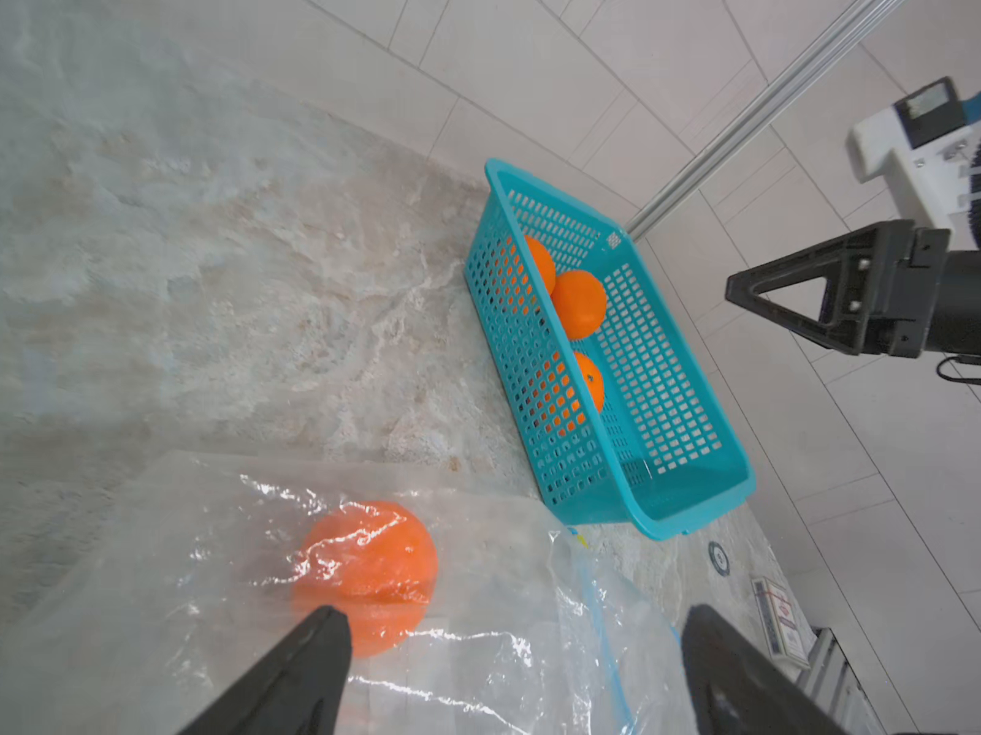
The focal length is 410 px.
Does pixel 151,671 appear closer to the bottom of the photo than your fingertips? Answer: Yes.
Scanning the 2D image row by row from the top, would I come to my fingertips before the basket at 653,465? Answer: No.
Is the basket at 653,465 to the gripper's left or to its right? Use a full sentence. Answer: In this image, the basket at 653,465 sits on the gripper's right.
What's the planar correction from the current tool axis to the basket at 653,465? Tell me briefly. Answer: Shift 17.0cm to the right and 22.3cm down.
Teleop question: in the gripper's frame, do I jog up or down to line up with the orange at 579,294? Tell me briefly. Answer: It's down.
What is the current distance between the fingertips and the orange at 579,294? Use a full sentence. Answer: The distance from the fingertips to the orange at 579,294 is 39.6cm.
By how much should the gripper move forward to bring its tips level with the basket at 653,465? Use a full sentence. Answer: The approach depth from the fingertips to the basket at 653,465 is about 34.8cm.
